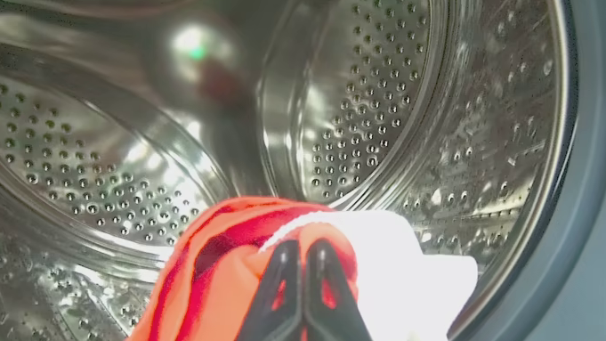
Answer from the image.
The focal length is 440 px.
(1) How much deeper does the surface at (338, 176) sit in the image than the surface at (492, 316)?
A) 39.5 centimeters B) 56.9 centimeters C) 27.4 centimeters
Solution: C
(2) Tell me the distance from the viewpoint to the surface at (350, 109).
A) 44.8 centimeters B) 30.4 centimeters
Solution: A
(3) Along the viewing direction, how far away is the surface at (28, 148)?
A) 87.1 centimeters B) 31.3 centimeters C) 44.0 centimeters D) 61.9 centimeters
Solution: C
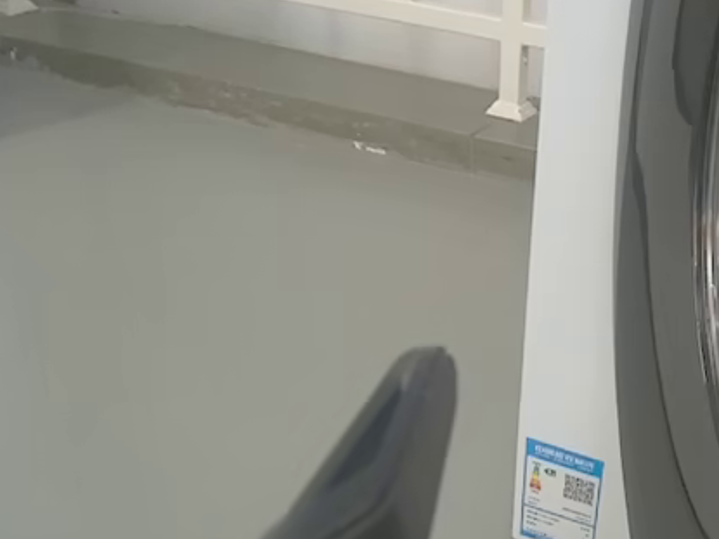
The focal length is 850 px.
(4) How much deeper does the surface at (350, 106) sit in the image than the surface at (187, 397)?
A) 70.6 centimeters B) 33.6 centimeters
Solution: A
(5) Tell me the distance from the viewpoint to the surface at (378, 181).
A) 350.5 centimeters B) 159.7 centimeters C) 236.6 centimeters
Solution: B
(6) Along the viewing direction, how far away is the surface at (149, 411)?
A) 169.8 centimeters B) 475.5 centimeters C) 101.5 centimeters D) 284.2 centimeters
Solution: C
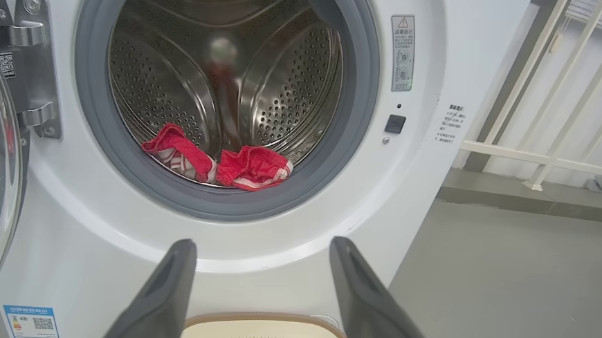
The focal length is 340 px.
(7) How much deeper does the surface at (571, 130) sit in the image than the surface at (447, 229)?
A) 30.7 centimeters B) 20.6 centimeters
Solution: A
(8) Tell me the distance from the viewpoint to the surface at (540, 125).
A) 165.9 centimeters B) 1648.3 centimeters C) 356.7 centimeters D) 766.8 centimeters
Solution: A
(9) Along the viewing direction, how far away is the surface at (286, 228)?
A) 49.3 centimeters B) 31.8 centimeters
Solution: A
